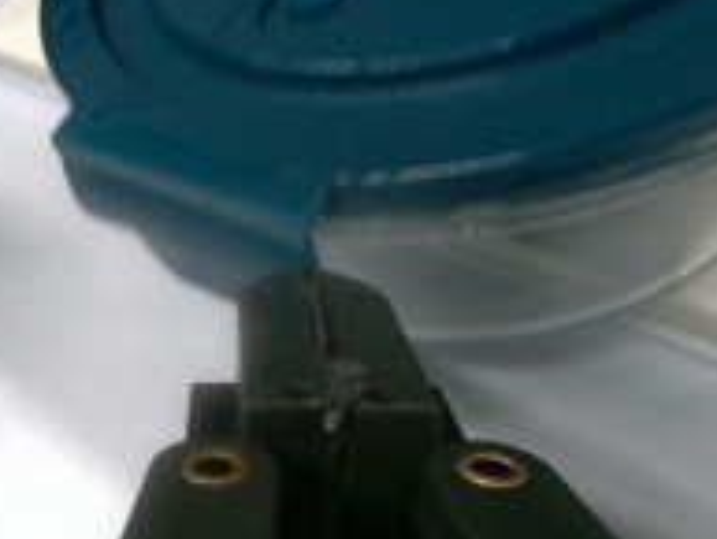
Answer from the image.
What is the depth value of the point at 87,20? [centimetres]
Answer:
14.7 centimetres.
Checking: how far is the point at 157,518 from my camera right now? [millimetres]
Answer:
64 millimetres.
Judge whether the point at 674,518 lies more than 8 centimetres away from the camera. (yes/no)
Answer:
Yes.
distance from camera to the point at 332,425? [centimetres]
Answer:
7.8 centimetres.
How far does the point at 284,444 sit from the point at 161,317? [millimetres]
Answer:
133 millimetres.
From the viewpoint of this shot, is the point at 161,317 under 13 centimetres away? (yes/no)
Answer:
No.
